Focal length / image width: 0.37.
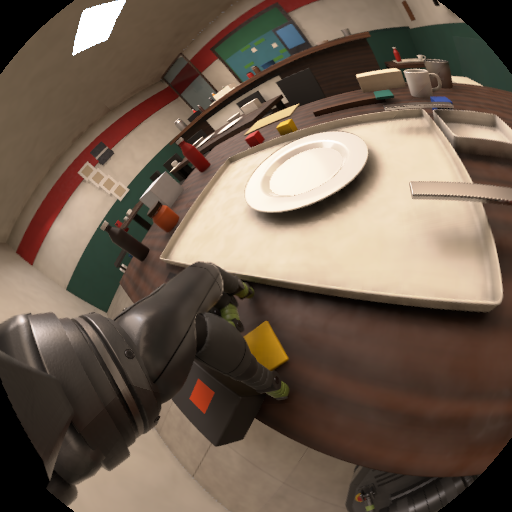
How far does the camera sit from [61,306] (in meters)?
1.80

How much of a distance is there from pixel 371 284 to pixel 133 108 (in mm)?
5780

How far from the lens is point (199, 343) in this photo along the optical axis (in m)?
0.09

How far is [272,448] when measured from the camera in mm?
583

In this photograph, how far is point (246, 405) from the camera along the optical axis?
0.12m

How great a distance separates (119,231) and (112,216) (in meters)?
3.98

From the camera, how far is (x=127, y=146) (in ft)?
10.74

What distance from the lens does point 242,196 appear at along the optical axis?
37.4cm

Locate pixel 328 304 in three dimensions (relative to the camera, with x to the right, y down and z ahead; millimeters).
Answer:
(68, 46, 165)

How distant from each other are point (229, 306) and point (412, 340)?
16.5 centimetres

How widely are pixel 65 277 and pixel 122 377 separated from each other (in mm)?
4679

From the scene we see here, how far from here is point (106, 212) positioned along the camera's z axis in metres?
3.18

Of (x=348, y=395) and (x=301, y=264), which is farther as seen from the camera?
(x=301, y=264)

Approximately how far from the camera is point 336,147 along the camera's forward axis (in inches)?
10.68

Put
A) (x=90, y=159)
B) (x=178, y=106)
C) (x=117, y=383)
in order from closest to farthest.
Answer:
(x=117, y=383) < (x=90, y=159) < (x=178, y=106)

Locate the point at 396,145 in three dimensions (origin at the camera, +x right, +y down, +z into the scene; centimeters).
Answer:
(22.4, -17.6, 20.6)

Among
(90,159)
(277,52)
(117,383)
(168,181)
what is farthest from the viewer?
(90,159)

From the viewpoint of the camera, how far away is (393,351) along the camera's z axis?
108 millimetres

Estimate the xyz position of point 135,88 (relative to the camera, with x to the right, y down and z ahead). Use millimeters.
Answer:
(-3023, -4202, 2692)

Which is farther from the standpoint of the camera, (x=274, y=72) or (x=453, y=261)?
(x=274, y=72)

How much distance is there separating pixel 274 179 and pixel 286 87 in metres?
1.83

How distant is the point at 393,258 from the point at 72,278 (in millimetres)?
4702

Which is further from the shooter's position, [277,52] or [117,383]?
[277,52]
